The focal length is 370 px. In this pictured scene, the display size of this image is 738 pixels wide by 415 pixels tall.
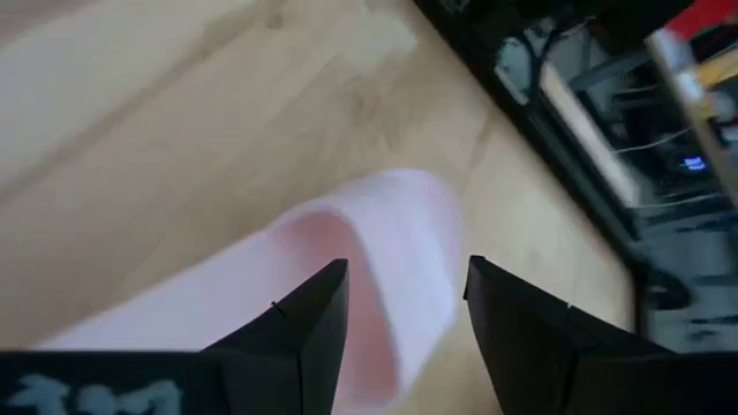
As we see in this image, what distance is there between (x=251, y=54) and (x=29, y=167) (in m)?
0.122

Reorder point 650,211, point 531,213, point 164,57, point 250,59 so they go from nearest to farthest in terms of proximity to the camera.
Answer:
point 164,57 < point 250,59 < point 531,213 < point 650,211

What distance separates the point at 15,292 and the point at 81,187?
1.68 inches

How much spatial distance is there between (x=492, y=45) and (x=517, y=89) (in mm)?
49

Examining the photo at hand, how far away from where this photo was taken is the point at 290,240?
171mm

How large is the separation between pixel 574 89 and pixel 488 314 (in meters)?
2.444

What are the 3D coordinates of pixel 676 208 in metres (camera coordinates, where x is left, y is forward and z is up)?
(-2.097, 2.535, 0.012)

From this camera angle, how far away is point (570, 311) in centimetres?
7.0

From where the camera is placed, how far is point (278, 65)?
225 mm

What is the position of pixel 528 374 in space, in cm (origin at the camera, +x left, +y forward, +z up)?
(-3.0, 7.1, -3.2)

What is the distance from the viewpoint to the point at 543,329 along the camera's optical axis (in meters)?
0.066

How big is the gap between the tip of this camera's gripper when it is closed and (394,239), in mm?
57

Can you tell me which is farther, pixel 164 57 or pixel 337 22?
pixel 337 22

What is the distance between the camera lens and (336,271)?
9.3 cm

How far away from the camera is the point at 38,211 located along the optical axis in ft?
0.449

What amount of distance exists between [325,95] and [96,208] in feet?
0.475

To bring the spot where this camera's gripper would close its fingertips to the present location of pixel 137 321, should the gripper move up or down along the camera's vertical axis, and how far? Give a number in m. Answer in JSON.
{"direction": "down", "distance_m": 0.026}

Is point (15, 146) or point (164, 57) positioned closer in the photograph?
point (15, 146)

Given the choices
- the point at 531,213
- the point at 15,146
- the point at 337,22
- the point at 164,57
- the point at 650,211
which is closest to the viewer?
the point at 15,146

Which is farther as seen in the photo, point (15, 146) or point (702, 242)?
point (702, 242)

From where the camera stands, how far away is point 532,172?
0.390m

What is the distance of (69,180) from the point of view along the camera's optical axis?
145mm

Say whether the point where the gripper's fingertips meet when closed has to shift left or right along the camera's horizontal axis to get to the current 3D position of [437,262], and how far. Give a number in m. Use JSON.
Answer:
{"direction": "right", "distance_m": 0.023}

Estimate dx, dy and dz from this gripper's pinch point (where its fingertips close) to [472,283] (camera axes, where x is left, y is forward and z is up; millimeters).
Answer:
(-16, -11, -1)

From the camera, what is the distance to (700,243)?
3780 millimetres

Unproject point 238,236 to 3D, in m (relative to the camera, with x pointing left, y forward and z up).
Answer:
(0.064, 0.181, -0.013)

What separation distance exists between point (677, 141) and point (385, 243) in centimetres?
283.6
